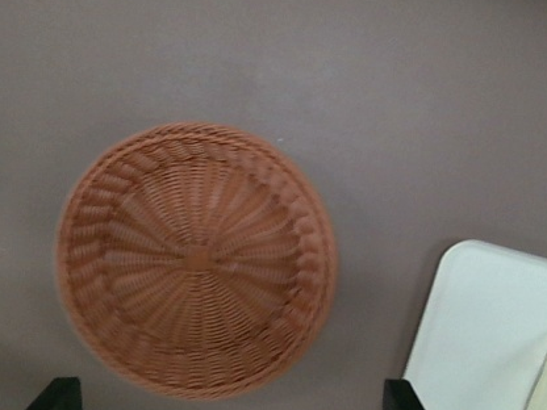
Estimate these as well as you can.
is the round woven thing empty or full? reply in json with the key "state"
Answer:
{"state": "empty"}
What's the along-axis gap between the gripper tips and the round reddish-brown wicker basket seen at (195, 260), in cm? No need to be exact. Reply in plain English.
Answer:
40cm from the fingertips.
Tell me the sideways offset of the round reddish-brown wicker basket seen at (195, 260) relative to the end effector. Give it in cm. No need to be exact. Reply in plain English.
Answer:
That's 7cm left.
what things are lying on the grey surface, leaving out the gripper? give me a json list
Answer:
["reddish-brown wicker basket", "white flat object with rounded corners"]
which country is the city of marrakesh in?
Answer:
marrakesh is in morocco.
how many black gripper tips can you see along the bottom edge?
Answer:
there are two black gripper tips.
